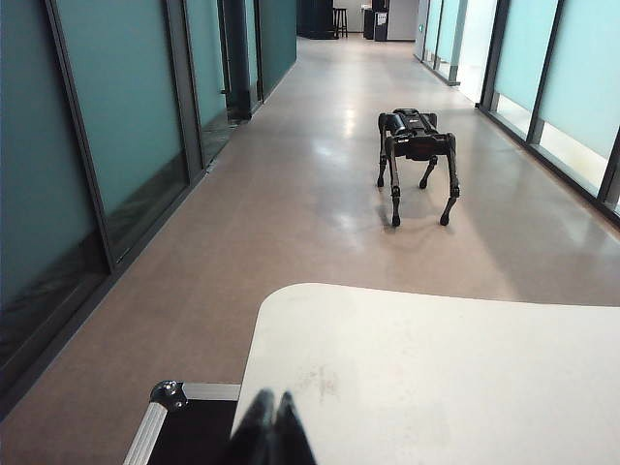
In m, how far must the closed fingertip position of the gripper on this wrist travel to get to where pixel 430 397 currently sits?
0.239

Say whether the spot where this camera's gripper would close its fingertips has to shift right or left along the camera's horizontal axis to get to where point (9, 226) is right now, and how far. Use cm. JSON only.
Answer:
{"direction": "left", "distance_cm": 75.9}

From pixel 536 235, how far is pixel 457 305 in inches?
72.46

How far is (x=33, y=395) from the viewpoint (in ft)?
3.914

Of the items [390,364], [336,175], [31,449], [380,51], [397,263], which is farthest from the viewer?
[380,51]

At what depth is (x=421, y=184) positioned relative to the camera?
2.506 m

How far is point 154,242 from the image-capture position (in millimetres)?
1912

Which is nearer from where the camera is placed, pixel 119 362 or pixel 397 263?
pixel 119 362

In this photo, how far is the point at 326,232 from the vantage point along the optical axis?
2022 mm

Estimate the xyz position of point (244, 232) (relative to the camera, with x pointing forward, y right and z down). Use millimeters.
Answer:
(2008, -336, -8)

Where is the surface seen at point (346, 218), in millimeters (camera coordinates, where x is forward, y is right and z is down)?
(2145, 138, -75)

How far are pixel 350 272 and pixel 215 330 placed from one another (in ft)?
1.887

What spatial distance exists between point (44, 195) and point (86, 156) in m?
0.208

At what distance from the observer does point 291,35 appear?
529.1 cm

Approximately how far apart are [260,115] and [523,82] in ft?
6.759

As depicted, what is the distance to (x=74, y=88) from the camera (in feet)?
4.239

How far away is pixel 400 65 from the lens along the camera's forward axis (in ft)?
19.307

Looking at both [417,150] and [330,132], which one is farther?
[330,132]

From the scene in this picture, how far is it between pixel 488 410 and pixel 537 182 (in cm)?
259.0

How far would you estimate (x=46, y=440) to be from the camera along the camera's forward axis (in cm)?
107.8

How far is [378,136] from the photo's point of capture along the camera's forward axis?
3319 millimetres

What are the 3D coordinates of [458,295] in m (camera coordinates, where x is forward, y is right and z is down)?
(1.612, 0.514, 0.228)

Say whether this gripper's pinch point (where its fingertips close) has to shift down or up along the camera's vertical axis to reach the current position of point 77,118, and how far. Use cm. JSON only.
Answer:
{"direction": "up", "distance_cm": 38.1}

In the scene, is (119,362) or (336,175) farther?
(336,175)

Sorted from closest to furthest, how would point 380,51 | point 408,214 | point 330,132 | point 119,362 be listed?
point 119,362 → point 408,214 → point 330,132 → point 380,51

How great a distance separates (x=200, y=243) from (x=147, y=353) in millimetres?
656

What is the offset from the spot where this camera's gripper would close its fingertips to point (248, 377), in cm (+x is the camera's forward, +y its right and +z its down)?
(22.4, -4.1, 6.6)
